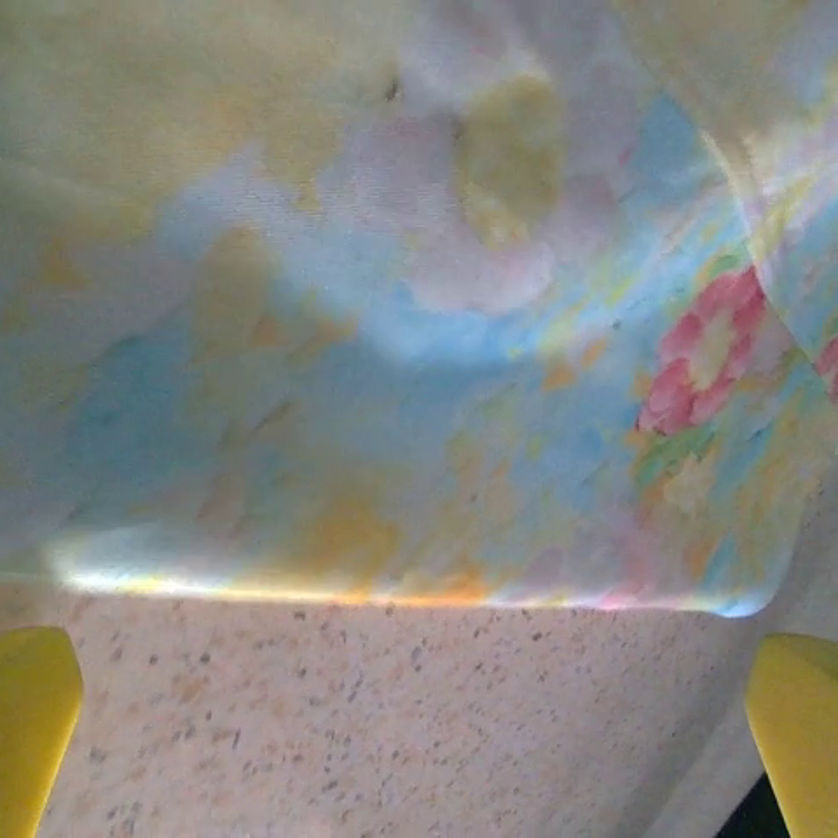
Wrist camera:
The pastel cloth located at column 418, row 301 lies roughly two inches from the fingertips.
